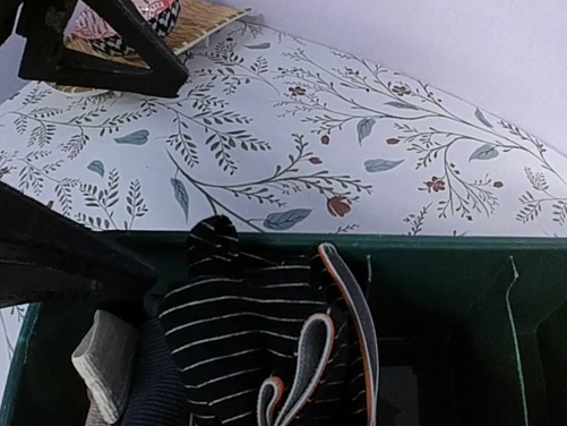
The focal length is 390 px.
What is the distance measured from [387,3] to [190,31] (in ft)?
0.65

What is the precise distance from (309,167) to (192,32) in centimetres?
21.0

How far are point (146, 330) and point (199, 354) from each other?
0.08 metres

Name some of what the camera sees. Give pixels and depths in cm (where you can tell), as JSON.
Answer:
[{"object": "dark green divider box", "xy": [438, 248], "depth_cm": 13.0}, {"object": "black pinstriped underwear", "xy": [235, 326], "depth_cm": 9.0}, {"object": "patterned bowl", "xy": [149, 2]}]

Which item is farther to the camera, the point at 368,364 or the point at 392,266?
the point at 392,266

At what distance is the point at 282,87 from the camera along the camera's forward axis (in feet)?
1.07

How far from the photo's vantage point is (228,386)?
8.3 cm

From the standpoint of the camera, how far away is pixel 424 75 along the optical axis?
1.073 feet

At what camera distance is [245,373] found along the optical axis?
8.5 centimetres

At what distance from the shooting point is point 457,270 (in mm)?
140

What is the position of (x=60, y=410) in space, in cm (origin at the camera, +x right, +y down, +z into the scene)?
(-8.7, 7.7, 11.9)

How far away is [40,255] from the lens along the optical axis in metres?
0.07

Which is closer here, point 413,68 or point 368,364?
point 368,364

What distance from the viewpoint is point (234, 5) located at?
403 mm

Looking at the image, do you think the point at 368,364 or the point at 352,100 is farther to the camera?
the point at 352,100

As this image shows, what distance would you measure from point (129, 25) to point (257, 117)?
17.8 centimetres

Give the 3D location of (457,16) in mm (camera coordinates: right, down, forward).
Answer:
(144, -161, 267)

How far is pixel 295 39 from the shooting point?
1.256 ft
